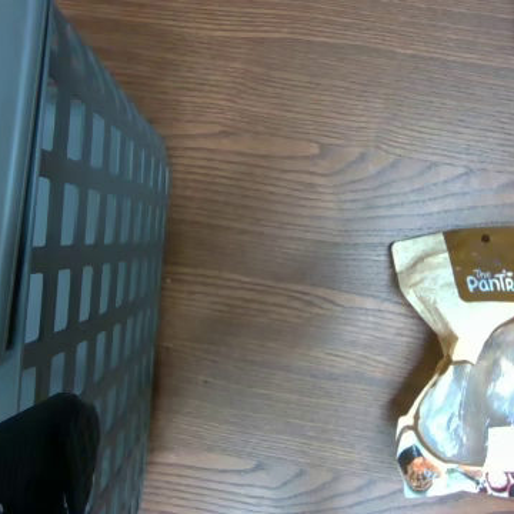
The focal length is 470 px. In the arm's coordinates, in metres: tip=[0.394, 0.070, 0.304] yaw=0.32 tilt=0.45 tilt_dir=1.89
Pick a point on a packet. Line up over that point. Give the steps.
Packet: at (483, 276)
Going straight down, the gripper lands at: (310, 293)
Error right in the image ≈ 0.139 m
Error up in the image ≈ 0.019 m
Image right, in the arm's axes = (cos(yaw), sin(yaw)) = (cos(0.32), sin(0.32)) = (0.949, 0.315)
Image up, in the arm's axes = (-sin(yaw), cos(yaw)) = (-0.315, 0.949)
Move = error right × image right + error up × image up = 0.139 × (0.949, 0.315) + 0.019 × (-0.315, 0.949) = (0.126, 0.062) m
Goal = tip + move = (0.394, 0.070) + (0.126, 0.062) = (0.520, 0.132) m
Distance to move = √(0.126² + 0.062²) = 0.140 m
Already lined up (within 0.02 m)? 0.140 ≥ 0.02, so no
